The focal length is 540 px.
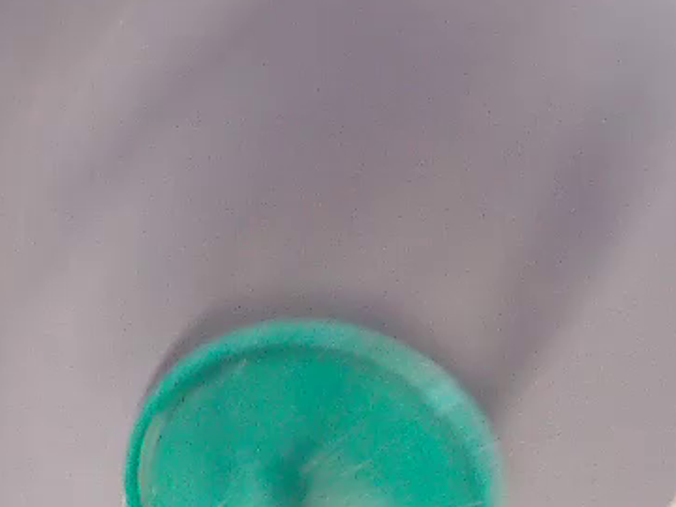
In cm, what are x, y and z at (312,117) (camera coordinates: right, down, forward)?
(-0.6, -3.0, 11.4)

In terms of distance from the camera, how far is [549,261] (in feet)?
0.370

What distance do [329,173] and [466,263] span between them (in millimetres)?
35

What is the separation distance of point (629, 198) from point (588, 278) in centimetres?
2.5

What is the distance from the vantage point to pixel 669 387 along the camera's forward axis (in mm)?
111

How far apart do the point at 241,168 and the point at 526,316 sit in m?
0.070

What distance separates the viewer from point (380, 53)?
0.381 feet

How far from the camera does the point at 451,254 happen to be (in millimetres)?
112

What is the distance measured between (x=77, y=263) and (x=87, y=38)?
0.220 ft

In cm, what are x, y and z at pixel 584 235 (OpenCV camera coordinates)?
(5.7, -0.5, 11.4)

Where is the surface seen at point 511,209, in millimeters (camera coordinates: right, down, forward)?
(38, -10, 113)

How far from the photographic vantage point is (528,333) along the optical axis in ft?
0.365

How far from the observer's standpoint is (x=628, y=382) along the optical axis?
0.363ft

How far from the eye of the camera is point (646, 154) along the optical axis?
0.381 feet

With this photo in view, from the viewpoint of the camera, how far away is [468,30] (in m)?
0.117

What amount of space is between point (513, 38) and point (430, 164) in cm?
4.4

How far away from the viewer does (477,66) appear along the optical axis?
0.116 m

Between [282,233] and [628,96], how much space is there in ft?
0.322
